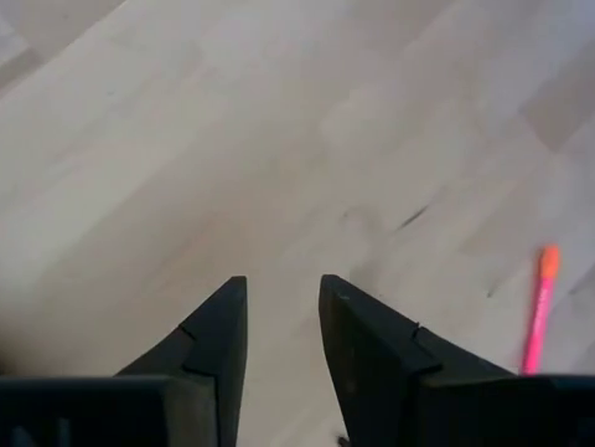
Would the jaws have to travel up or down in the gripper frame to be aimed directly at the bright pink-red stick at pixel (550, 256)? down
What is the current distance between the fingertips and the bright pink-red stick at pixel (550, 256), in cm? 31.2
